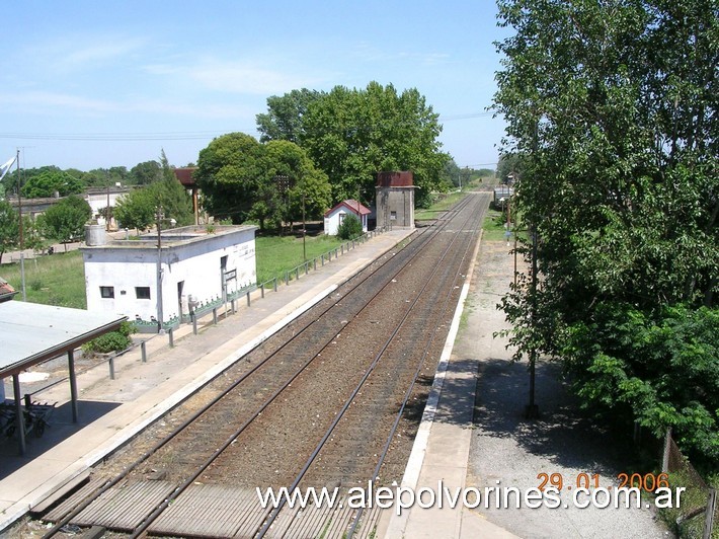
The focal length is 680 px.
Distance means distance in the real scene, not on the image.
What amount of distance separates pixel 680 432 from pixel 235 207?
5315 centimetres

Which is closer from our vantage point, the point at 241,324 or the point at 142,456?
the point at 142,456

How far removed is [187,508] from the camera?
10570 mm

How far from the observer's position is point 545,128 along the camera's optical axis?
12.5 metres

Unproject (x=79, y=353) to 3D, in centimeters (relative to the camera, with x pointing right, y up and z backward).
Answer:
(-877, -262, -2138)

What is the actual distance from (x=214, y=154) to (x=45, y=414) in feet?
154

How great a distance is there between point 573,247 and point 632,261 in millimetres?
1808

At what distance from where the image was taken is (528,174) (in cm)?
1276

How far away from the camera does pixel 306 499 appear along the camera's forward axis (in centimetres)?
1057

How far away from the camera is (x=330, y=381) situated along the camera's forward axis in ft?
57.8

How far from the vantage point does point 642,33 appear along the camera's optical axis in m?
12.0

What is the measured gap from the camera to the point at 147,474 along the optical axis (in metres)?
12.0

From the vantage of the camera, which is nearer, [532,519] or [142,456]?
[532,519]

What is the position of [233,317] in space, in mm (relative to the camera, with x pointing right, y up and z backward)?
(-4778, -1823, -25859)

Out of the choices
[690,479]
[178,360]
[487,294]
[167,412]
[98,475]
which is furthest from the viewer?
[487,294]

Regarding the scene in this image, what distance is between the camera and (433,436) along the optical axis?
13.3 metres

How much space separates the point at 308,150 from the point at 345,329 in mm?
44030

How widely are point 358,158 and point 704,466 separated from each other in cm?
5651

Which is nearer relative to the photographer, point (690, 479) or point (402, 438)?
point (690, 479)

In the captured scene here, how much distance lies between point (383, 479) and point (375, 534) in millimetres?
2151

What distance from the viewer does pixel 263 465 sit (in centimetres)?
1227

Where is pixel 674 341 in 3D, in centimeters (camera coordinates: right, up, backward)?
(480, -110, -1038)

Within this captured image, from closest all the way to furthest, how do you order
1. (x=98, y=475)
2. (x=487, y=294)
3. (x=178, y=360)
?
(x=98, y=475)
(x=178, y=360)
(x=487, y=294)
